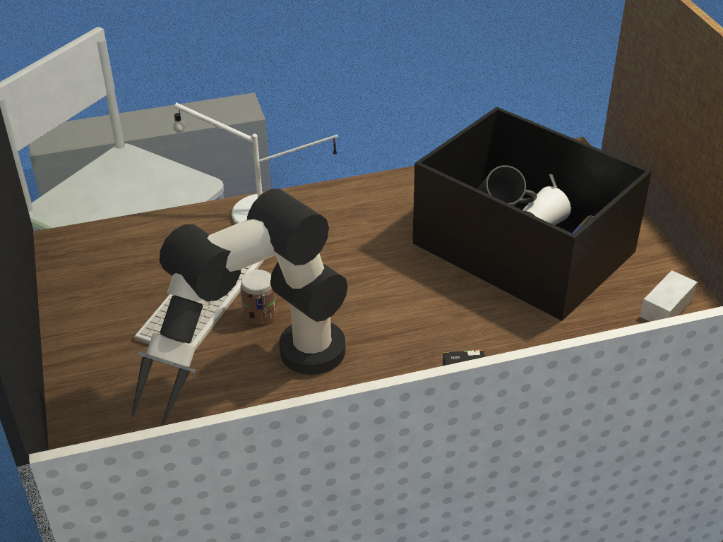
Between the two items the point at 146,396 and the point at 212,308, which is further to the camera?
the point at 212,308

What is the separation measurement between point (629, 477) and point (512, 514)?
0.256 meters

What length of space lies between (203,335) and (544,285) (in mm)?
707

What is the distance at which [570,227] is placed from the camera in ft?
7.929

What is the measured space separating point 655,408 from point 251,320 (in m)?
0.827

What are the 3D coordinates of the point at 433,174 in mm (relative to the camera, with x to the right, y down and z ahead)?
(153, -204, 2219)

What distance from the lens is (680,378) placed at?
1.984 metres

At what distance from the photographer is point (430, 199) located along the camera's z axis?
2267 mm

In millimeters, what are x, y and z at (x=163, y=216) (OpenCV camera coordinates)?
(-467, -129, 2472)

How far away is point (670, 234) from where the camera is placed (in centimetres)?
249.8

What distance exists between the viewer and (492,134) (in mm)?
2434

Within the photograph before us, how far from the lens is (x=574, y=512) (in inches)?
85.61

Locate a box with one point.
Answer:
(668, 297)

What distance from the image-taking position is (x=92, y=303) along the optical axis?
2238 mm

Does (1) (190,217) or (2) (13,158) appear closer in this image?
(2) (13,158)

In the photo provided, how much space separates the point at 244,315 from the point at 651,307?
839 mm

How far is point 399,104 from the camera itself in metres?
4.261

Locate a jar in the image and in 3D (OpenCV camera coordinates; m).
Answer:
(258, 297), at (-0.210, 0.054, 2.128)

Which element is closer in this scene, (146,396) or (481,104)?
(146,396)
